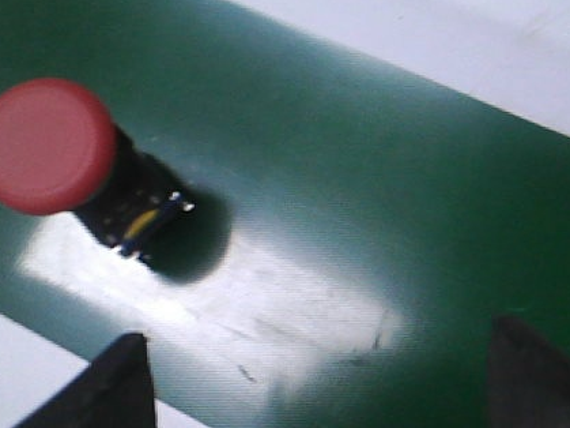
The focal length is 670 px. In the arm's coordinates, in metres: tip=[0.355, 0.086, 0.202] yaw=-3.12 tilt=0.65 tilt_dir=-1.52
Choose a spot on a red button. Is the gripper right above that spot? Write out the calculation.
Red button: at (42, 142)
Going straight down, the gripper lands at: (337, 386)
Error right in the image: about -0.072 m
Error up in the image: about 0.059 m
Image right, in the arm's axes = (cos(yaw), sin(yaw)) = (cos(-3.12), sin(-3.12)) = (-1.000, -0.022)
Image up, in the arm's axes = (-sin(yaw), cos(yaw)) = (0.022, -1.000)
Move = error right * image right + error up * image up = -0.072 * (-1.000, -0.022) + 0.059 * (0.022, -1.000) = (0.073, -0.057) m
New position = tip + move = (0.355, 0.086) + (0.073, -0.057) = (0.428, 0.029) m
Length of the move = sqrt(0.073^2 + (-0.057)^2) = 0.093 m
Lined up (within 0.02 m)? 0.093 >= 0.02, so no
